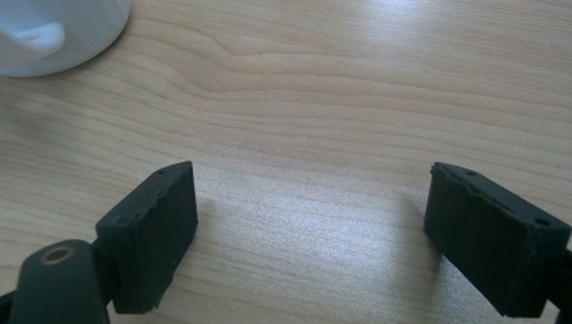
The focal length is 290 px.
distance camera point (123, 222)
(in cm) 6.1 centimeters
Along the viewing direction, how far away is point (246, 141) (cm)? 12.0 centimeters
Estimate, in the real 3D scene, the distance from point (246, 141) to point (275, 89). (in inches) 1.2 inches
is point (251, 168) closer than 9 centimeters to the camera no
